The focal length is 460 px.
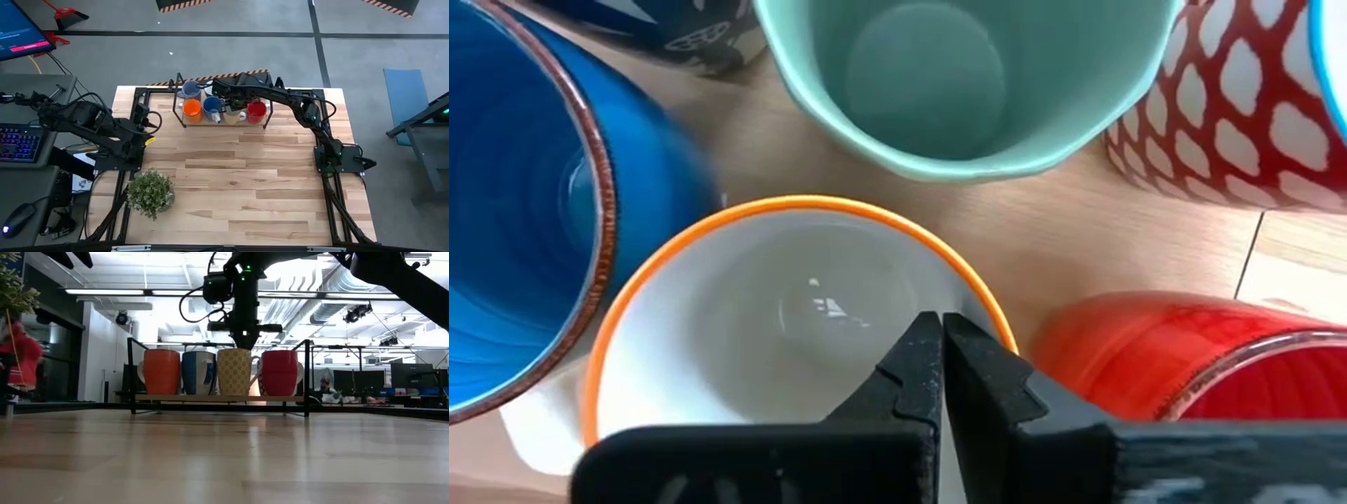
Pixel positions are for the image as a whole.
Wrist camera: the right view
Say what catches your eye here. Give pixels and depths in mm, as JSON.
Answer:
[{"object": "red mug", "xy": [1151, 364], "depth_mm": 107}, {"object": "green mug", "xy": [955, 70], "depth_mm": 182}]

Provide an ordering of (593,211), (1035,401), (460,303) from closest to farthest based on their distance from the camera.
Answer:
1. (1035,401)
2. (460,303)
3. (593,211)

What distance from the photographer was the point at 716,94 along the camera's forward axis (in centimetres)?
18.2

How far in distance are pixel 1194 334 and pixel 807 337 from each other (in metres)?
0.113

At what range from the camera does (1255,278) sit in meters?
0.202

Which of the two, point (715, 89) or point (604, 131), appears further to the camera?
point (715, 89)

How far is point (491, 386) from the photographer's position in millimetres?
91

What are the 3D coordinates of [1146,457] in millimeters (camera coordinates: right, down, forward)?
(19, 16, 36)

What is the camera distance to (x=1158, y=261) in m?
0.199

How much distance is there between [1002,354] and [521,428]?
0.114 metres

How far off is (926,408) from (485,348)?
12.4cm

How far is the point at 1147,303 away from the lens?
0.138 m

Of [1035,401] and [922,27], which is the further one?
[922,27]

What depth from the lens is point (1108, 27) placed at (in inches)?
4.47

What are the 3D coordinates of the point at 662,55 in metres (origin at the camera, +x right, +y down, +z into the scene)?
(-0.076, -0.061, 0.139)

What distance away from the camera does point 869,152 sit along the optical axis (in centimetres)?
9.2

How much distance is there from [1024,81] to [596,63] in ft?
0.439

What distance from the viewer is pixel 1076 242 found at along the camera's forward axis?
0.644 feet
